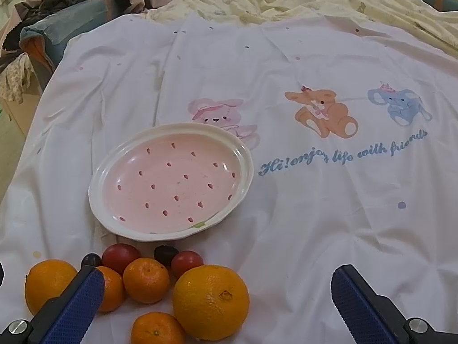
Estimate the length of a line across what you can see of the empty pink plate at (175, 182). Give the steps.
Physical span ≈ 19.8 cm
Edges: (88, 193), (253, 170)
Span in the image = √((253 − 88)² + (193 − 170)²) = 167 px
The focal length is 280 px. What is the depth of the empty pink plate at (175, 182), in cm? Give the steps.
Depth = focal length × physical span / span in the image = 280 × 19.8 / 167 = 33.2 cm
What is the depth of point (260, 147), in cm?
36.6
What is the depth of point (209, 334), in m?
0.191
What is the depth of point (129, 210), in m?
0.318
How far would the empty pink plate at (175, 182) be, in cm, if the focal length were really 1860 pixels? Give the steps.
Depth = focal length × physical span / span in the image = 1860 × 19.8 / 167 = 220.5 cm
